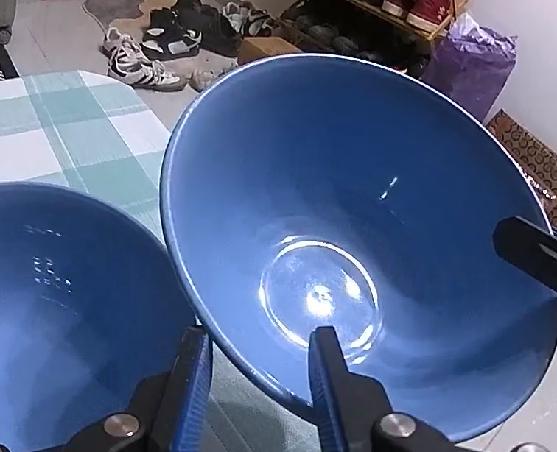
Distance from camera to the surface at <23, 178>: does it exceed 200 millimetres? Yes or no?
yes
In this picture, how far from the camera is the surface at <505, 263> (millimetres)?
about 199 millimetres
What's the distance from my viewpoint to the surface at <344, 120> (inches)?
about 8.9 inches
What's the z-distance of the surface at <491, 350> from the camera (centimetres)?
about 17.8 centimetres
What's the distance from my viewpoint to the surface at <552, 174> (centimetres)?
about 155.5 centimetres
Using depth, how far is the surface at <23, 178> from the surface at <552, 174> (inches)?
about 70.1 inches
